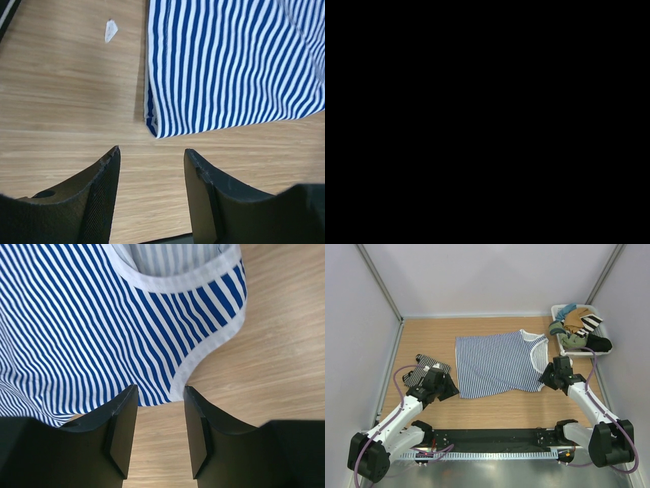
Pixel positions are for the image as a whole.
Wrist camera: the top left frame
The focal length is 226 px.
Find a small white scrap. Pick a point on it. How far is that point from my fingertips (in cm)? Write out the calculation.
Where the fingertips would meet: pixel (153, 151), depth ≈ 14.9 cm
Small white scrap: pixel (110, 29), depth ≈ 16.9 cm
Ahead = object depth − fingertip depth = 16.9 − 14.9 = 2.0 cm
Right of the fingertips ≈ -3.3 cm
Down from the fingertips ≈ -9.0 cm
Distance = √(ahead² + right² + down²) = √(2.0² + (-3.3)² + (-9.0)²) = 9.8 cm
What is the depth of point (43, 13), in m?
0.147
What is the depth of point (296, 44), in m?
0.255
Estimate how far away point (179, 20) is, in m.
0.189
